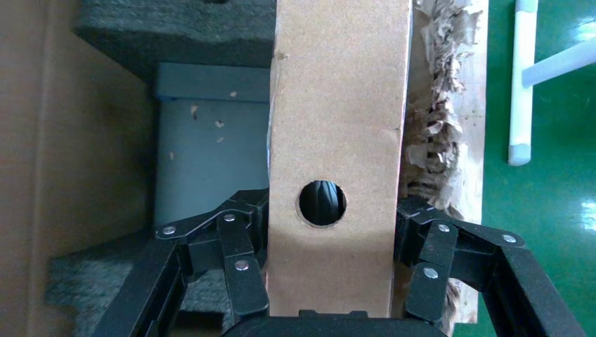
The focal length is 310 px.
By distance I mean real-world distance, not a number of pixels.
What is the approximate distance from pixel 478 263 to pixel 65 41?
35.6cm

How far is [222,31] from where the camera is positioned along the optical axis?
27.9cm

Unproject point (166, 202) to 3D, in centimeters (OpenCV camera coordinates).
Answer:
(-16.0, 3.7, 36.8)

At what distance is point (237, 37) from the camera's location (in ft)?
0.917

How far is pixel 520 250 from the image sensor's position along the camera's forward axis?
3.85 inches

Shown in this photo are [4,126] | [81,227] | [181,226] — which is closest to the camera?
[181,226]

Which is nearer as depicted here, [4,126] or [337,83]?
[337,83]

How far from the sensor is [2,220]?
22.6 centimetres

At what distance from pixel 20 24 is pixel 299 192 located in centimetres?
27.4

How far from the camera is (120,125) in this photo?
1.124ft

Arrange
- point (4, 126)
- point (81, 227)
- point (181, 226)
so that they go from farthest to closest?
point (81, 227) > point (4, 126) > point (181, 226)

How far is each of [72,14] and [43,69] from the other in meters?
0.064

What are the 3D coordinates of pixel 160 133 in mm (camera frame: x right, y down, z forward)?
(-165, -45, 362)

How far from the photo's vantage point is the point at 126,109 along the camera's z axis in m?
0.348

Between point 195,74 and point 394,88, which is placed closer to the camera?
point 394,88

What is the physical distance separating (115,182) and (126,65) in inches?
5.17

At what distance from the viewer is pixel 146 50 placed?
30.9 cm

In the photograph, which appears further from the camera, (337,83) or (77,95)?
(77,95)

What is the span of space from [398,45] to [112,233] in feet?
1.148

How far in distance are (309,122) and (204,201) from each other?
11.08 inches

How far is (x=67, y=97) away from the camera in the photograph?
0.278 m

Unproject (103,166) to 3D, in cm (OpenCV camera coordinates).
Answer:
(-20.7, -0.6, 32.1)

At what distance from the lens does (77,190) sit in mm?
291
